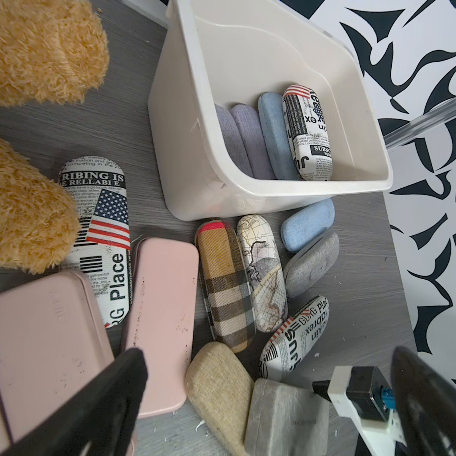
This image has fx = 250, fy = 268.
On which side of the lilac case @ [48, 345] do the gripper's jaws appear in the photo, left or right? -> right
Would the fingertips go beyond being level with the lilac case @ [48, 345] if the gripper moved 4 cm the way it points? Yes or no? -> No.
